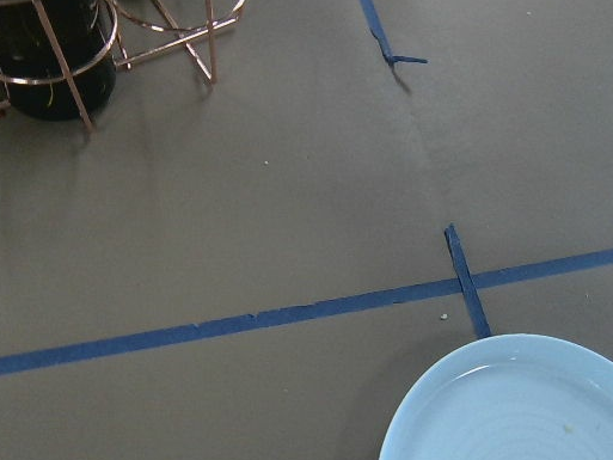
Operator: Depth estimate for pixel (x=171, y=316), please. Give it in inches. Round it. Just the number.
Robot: 12
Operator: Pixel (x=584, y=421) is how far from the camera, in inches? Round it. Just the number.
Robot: 12
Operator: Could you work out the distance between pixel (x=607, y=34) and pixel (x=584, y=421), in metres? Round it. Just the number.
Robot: 0.32
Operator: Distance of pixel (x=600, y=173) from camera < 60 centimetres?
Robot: Yes
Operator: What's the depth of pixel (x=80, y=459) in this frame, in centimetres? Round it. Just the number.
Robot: 28
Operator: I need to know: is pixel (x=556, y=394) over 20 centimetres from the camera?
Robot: Yes
